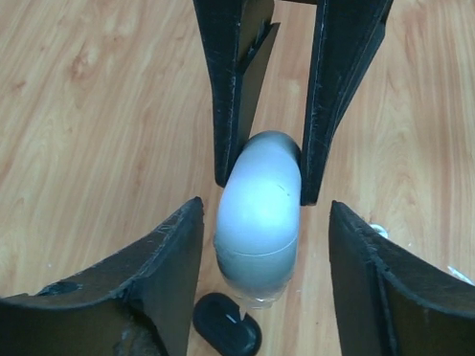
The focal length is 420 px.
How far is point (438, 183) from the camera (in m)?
0.426
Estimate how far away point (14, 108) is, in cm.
46.9
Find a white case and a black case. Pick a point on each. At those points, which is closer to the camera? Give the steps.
White case: at (259, 215), depth ≈ 11.0 cm
Black case: at (226, 332), depth ≈ 34.6 cm
Depths: 11.0 < 34.6
Closer to the camera: white case
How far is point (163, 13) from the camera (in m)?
0.528
